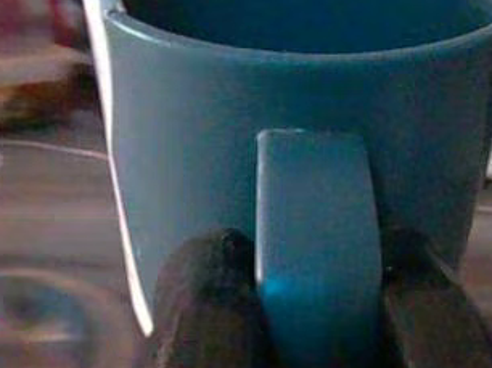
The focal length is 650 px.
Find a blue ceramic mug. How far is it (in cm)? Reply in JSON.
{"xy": [301, 79], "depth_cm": 8.8}
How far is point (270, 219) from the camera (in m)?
0.079
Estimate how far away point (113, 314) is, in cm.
26.7
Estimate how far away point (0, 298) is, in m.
0.266
